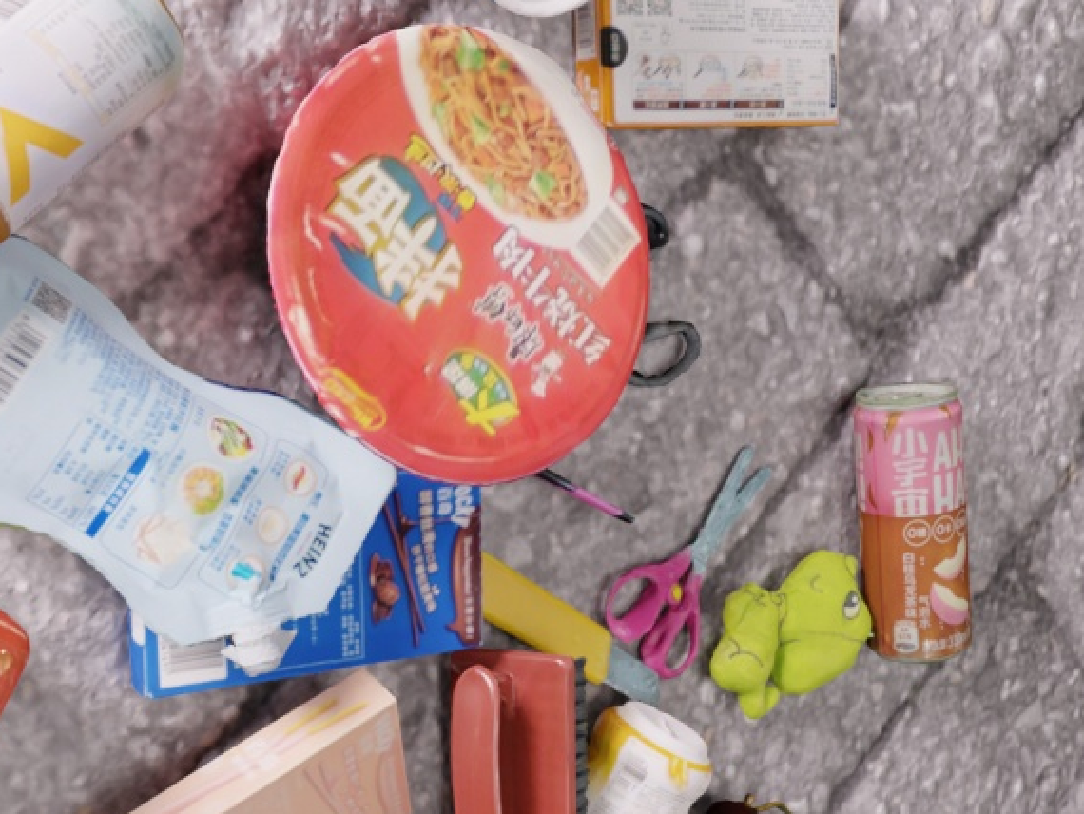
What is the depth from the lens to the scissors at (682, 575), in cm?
90.2
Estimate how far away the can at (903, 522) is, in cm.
95.1
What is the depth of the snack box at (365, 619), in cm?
75.4
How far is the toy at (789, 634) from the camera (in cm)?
92.9
